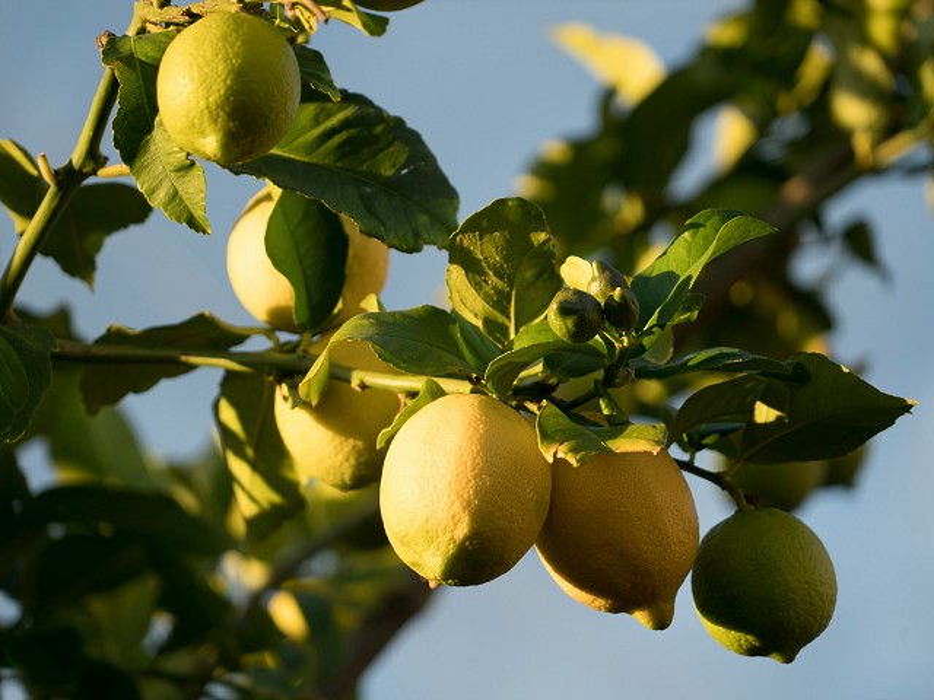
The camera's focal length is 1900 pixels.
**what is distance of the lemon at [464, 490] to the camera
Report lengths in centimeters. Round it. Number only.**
71

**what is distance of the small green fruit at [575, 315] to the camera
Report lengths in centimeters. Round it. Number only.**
72

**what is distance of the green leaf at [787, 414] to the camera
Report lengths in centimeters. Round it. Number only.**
80

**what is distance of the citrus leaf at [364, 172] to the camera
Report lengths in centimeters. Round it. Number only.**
85

